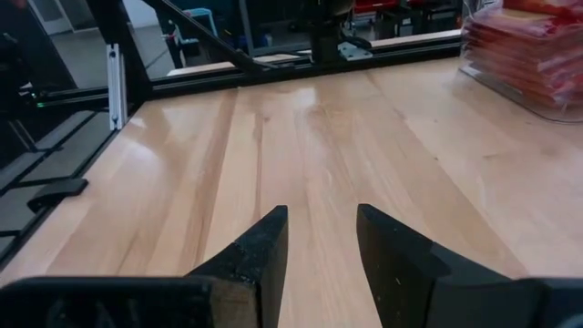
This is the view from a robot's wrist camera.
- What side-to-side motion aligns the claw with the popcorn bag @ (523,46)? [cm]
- Maybe 26.2 centimeters right.
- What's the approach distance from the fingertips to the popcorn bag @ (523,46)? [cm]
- It's 28.2 centimeters.
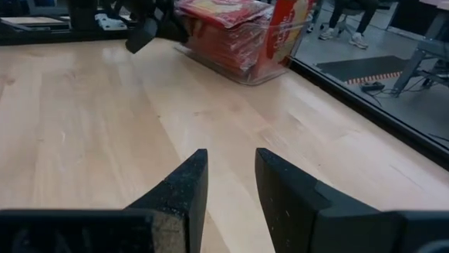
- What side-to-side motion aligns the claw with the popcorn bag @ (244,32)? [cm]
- Maybe 4.6 centimeters right.
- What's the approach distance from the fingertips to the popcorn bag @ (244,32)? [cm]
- It's 31.4 centimeters.
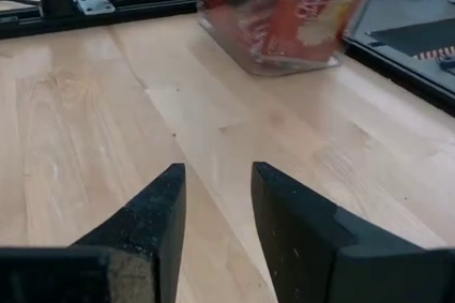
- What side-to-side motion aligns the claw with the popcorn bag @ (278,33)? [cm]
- Maybe 9.6 centimeters right.
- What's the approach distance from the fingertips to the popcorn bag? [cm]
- It's 31.0 centimeters.
